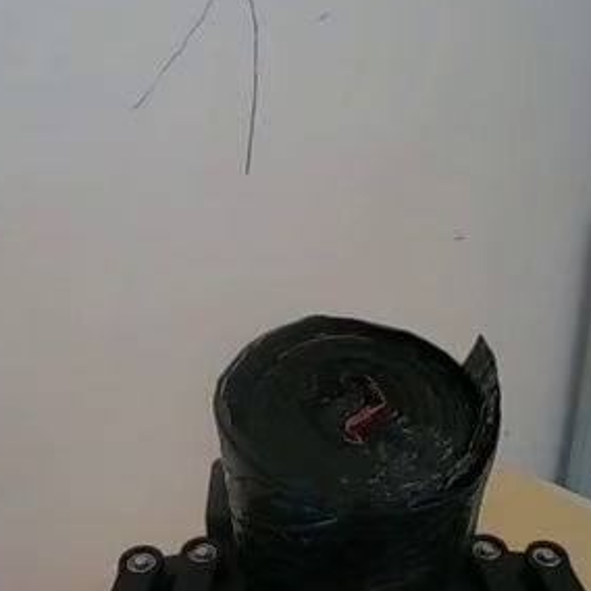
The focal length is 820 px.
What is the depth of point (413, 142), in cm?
57.0
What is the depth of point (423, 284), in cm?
63.0
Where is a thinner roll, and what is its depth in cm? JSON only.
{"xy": [358, 433], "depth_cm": 14.2}
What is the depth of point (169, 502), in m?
0.532
